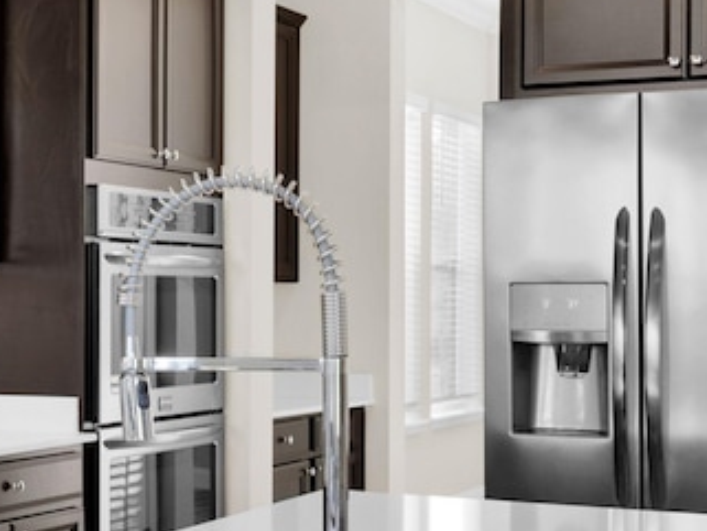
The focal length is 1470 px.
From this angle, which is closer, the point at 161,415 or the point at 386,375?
the point at 161,415

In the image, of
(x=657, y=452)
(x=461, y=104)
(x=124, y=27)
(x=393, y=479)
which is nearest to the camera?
(x=657, y=452)

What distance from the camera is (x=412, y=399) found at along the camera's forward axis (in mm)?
7891

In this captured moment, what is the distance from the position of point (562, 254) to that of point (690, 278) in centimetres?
33

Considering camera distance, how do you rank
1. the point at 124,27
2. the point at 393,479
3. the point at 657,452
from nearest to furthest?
the point at 657,452, the point at 124,27, the point at 393,479

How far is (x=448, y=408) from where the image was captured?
27.1 feet

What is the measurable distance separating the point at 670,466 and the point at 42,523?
1702mm

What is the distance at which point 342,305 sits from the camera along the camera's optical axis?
5.56 ft

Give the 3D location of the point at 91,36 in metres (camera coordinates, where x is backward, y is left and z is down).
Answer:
(-4.34, 0.78, -0.68)

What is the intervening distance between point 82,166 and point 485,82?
5.05m

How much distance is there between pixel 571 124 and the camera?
153 inches

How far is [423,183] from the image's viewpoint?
799 cm

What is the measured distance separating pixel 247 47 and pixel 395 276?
1892mm

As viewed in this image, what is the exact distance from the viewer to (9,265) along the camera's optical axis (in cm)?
437

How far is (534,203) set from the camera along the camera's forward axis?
12.8 ft

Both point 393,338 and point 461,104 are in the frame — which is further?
point 461,104

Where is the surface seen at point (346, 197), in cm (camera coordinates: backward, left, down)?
(-669, 3, -31)

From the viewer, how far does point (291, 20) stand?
6.49 m

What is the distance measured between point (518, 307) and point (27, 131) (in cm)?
157

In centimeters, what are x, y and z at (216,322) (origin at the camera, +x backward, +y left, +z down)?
(-487, 45, 19)

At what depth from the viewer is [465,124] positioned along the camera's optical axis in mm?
8661

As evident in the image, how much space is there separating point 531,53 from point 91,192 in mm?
1330

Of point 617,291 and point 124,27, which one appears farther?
point 124,27
